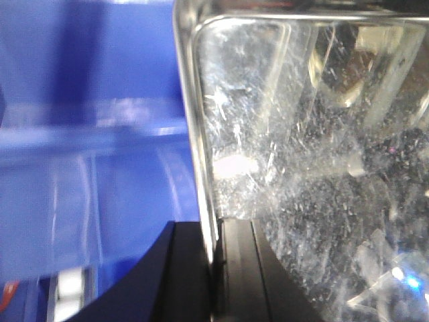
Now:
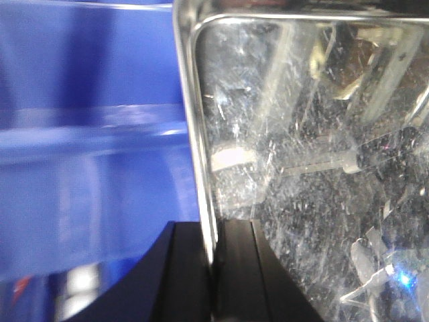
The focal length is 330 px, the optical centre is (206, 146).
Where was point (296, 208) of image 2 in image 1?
[298, 209]
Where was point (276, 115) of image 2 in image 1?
[277, 115]
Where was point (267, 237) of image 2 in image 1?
[268, 237]
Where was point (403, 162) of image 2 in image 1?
[407, 162]
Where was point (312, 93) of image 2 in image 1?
[314, 93]
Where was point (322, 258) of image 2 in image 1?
[324, 259]
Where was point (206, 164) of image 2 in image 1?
[206, 164]
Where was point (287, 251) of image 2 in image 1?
[289, 252]
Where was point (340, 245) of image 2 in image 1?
[343, 245]
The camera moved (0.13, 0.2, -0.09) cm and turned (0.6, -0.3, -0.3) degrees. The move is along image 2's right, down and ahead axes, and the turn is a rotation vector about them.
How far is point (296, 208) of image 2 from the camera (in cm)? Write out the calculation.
In image 1: (298, 209)
Lens distortion: small
Corrected for the turn = (298, 209) rotated by (-0.6, 0.3, 0.3) degrees = (300, 213)
Shift in y = 213 - 208 = 5 px, too small to triangulate
Estimated depth ~ 16.6 cm
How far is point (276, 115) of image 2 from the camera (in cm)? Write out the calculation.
In image 1: (277, 115)
Lens distortion: small
Corrected for the turn = (277, 115) rotated by (-0.6, 0.3, 0.3) degrees = (279, 119)
Shift in y = 119 - 115 = 4 px, too small to triangulate
Estimated depth ~ 18.2 cm
